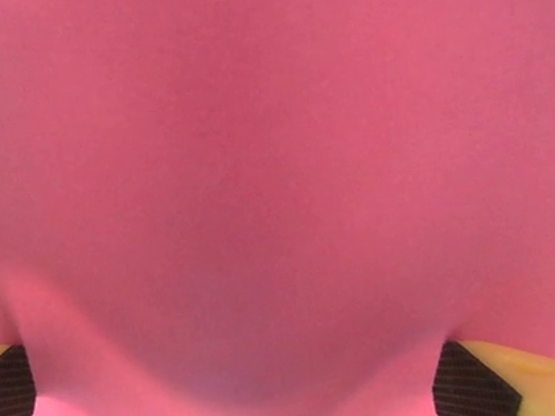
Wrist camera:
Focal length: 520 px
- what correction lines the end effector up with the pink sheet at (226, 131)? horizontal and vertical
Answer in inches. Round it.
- 0 inches to the left; 2 inches up.
